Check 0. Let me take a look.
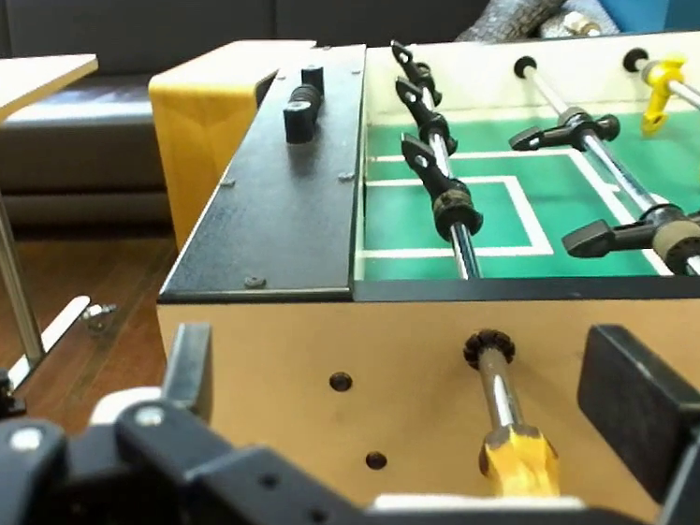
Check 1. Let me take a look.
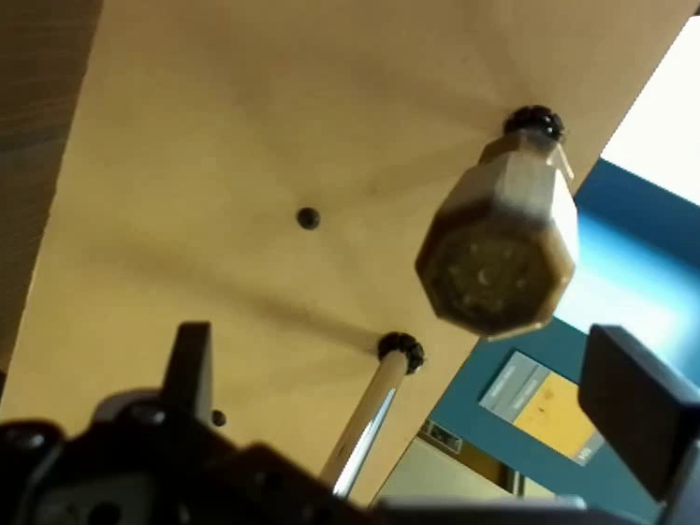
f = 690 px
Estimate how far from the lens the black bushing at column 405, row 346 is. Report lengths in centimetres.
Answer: Looking through the camera, the black bushing at column 405, row 346 is about 42.2 cm away.
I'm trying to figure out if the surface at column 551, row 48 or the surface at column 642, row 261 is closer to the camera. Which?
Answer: The surface at column 551, row 48 and the surface at column 642, row 261 differ in depth, and the closer of them is the surface at column 551, row 48.
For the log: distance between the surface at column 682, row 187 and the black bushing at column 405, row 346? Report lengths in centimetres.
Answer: distance from the surface at column 682, row 187 to the black bushing at column 405, row 346 is roughly 330.0 cm
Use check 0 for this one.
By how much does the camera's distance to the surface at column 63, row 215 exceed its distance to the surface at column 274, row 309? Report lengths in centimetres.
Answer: Depth-wise, the surface at column 63, row 215 exceeds the surface at column 274, row 309 by 222.0 cm.
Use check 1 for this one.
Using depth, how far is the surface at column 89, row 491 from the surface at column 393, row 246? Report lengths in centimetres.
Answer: distance from the surface at column 89, row 491 to the surface at column 393, row 246 is roughly 31.0 cm
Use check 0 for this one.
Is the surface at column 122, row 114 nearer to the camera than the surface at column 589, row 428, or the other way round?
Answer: Checking the surface at column 589, row 428 against the surface at column 122, row 114, the one with less depth is the surface at column 589, row 428.
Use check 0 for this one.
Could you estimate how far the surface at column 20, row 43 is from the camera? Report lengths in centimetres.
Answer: The surface at column 20, row 43 sits 302.1 cm from the camera.
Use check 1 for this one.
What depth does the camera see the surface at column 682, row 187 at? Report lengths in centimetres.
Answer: Judging by eye, the surface at column 682, row 187 is 335.2 cm from the camera.
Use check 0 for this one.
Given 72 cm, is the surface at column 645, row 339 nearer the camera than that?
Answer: yes
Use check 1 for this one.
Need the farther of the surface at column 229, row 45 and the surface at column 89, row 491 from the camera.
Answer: Between the surface at column 229, row 45 and the surface at column 89, row 491, the one lying at greater depth is the surface at column 229, row 45.
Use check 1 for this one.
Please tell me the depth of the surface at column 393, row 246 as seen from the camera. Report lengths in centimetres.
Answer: Seen from the camera, the surface at column 393, row 246 lies at a depth of 40.5 cm.
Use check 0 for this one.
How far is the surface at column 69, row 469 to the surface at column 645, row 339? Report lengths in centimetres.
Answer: Measured point to point, the surface at column 69, row 469 and the surface at column 645, row 339 are 37.0 cm apart.
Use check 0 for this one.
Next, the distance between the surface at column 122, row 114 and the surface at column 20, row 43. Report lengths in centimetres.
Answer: The vector from the surface at column 122, row 114 to the surface at column 20, row 43 has a length of 98.1 cm.
